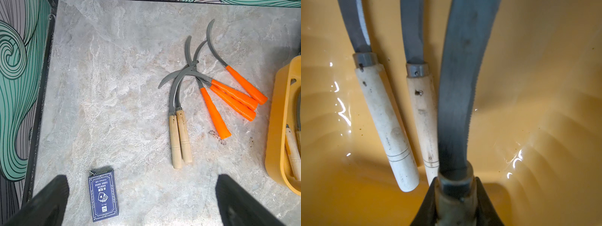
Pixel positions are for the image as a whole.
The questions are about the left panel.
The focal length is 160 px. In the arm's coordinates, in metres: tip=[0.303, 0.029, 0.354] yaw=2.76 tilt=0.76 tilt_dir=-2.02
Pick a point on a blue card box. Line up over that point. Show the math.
Blue card box: at (103, 194)
Going straight down, the gripper lands at: (132, 149)
Offset right in the image ≈ -0.068 m
Offset up in the image ≈ -0.094 m
Image right, in the arm's axes = (cos(yaw), sin(yaw)) = (cos(2.76), sin(2.76)) = (-0.928, 0.372)
Image up, in the arm's axes = (-sin(yaw), cos(yaw)) = (-0.372, -0.928)
Move = offset right × image right + offset up × image up = -0.068 × (-0.928, 0.372) + (-0.094) × (-0.372, -0.928) = (0.098, 0.062) m
Target = tip + move = (0.303, 0.029) + (0.098, 0.062) = (0.401, 0.091) m
Distance to move = √(0.098² + 0.062²) = 0.116 m
Lined up already (within 0.02 m)? 0.116 ≥ 0.02, so no
